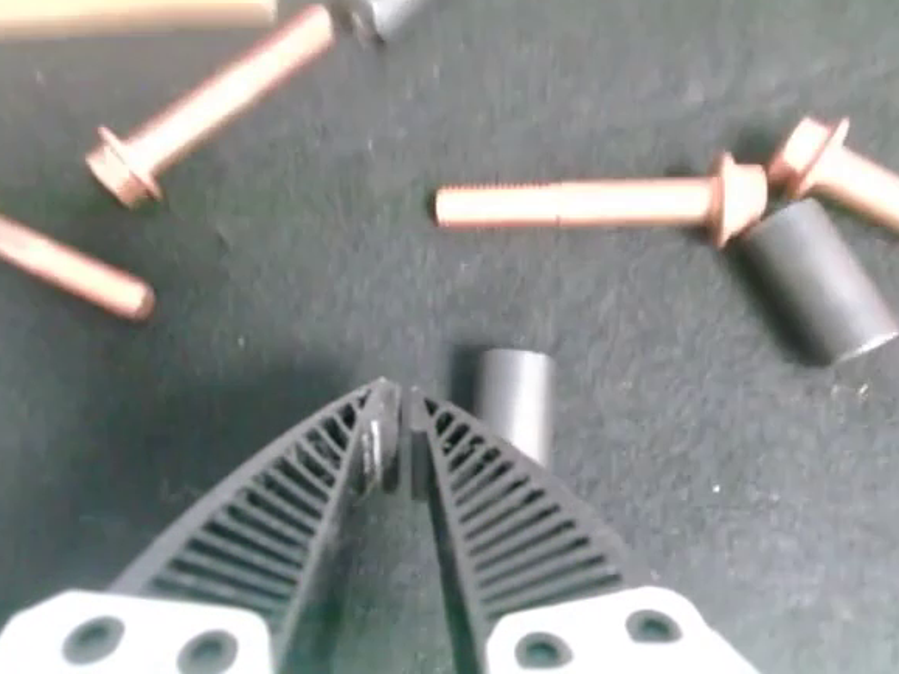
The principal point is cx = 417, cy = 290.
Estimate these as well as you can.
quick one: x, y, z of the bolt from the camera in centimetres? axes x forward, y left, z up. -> (17.4, -4.2, 2.1)
